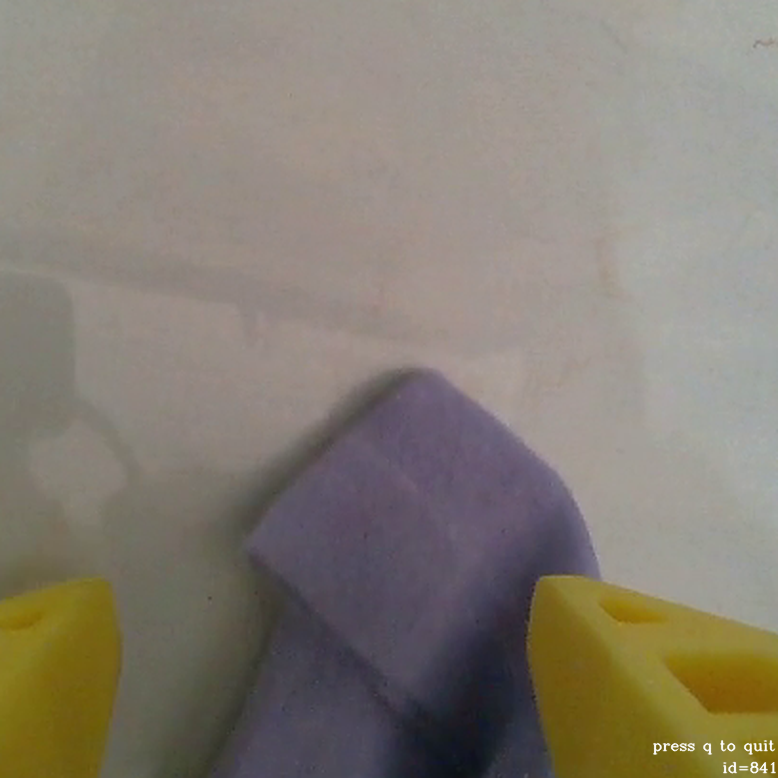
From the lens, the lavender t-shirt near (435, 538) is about eleven centimetres away.
